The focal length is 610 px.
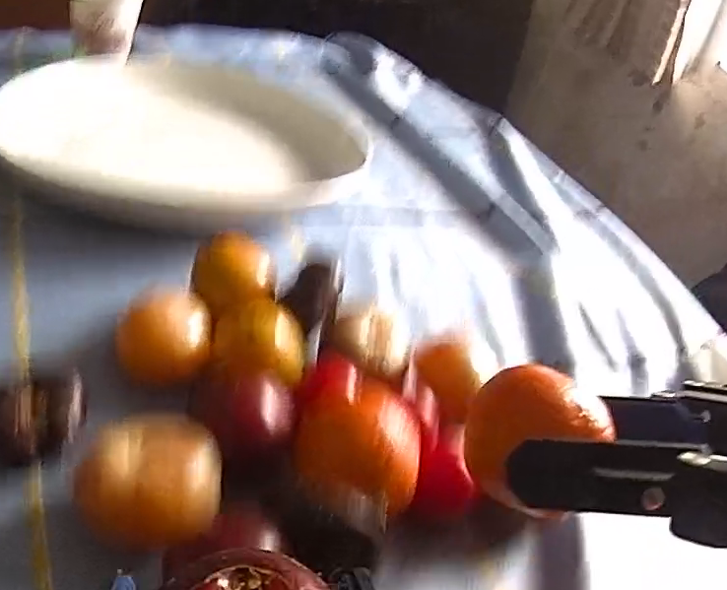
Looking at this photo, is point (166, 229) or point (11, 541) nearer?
point (11, 541)

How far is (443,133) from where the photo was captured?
61.9 centimetres

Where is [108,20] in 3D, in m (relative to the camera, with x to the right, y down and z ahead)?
(-0.222, -0.277, 0.506)

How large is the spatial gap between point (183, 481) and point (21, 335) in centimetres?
11.9

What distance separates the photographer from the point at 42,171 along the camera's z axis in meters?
0.285

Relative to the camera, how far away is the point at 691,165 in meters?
1.435

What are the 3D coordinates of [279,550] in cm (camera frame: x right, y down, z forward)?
(-2.2, 7.1, 15.8)

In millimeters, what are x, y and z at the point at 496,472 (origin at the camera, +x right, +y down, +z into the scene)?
(39, 48, 163)

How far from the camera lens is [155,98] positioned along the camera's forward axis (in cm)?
46.6

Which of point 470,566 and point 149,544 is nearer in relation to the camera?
point 149,544

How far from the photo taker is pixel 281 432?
201 millimetres

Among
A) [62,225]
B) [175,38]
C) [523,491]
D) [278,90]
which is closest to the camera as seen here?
[523,491]

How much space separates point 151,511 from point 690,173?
164.1cm

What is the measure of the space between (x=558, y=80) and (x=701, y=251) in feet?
2.137

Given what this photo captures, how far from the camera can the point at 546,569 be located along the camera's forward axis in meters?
0.214

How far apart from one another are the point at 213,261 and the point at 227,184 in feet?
0.434

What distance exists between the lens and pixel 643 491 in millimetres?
132

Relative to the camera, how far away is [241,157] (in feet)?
1.383

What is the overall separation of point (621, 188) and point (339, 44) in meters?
1.099

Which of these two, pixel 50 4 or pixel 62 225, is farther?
pixel 50 4

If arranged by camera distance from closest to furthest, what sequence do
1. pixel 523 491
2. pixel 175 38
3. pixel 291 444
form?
pixel 523 491 → pixel 291 444 → pixel 175 38

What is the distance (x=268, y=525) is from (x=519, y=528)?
119 millimetres

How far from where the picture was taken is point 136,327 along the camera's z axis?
0.225 meters
